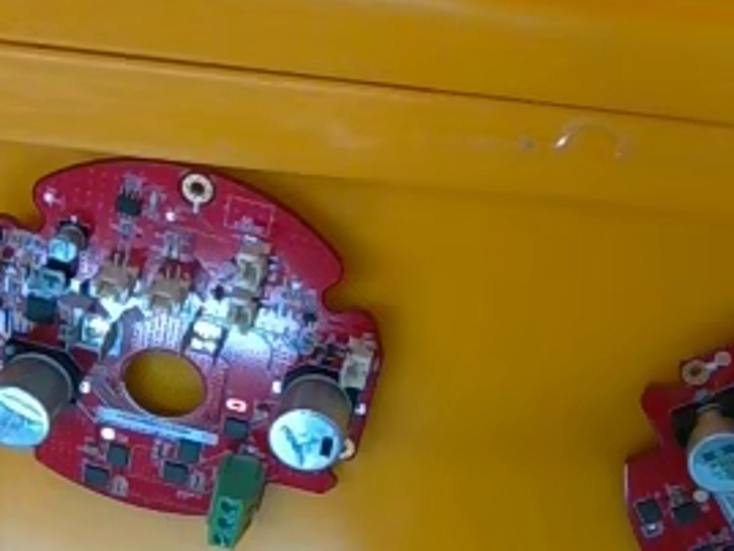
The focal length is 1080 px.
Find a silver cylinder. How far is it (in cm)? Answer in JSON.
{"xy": [25, 405], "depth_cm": 22.7}
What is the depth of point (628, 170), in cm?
16.9
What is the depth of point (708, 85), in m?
0.166
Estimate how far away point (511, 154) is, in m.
0.168
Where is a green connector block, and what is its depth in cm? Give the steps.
Location: (238, 489)
Edges: (226, 546), (244, 455)
Span in the image = sqrt((244 - 226)^2 + (546 - 455)^2) = 93 px
Real span: about 2.1 cm
Distance from the camera = focal length * real span / span in the image = 1080 * 2.1 / 93 = 24.4 cm
